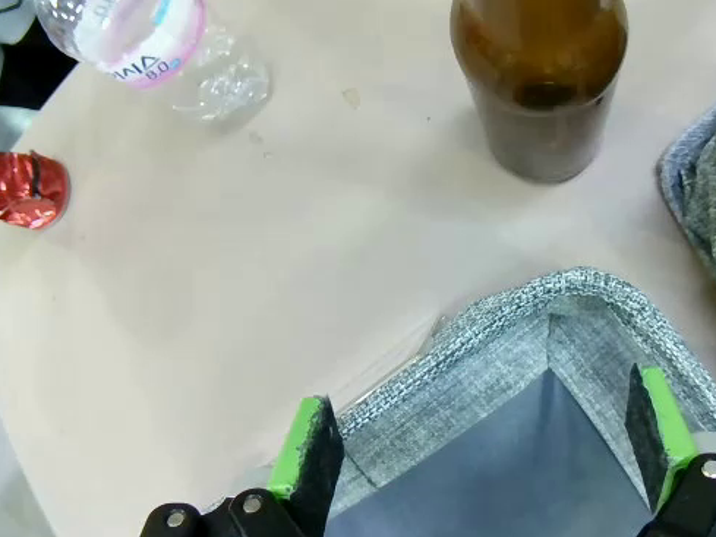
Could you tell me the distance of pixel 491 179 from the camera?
0.24 metres

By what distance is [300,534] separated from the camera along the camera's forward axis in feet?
0.28

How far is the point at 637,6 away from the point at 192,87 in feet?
0.76

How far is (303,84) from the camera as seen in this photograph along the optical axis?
0.28 metres

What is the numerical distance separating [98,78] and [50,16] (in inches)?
7.37

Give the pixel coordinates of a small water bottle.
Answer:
[135,27]

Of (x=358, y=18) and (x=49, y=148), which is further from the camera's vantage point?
(x=49, y=148)

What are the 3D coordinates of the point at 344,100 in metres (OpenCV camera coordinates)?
(-0.008, -0.089, 0.273)

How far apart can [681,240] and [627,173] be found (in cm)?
4.1

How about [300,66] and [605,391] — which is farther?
[300,66]

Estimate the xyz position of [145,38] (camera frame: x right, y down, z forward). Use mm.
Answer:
(-88, -93, 193)

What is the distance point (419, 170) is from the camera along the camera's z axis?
25.6cm

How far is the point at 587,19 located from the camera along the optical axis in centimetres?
12.6

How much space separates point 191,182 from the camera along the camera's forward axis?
11.86 inches

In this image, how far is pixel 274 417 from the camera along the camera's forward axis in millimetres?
273

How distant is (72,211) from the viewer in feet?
1.10

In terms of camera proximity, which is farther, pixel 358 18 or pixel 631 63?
pixel 358 18

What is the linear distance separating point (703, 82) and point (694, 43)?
0.02 m
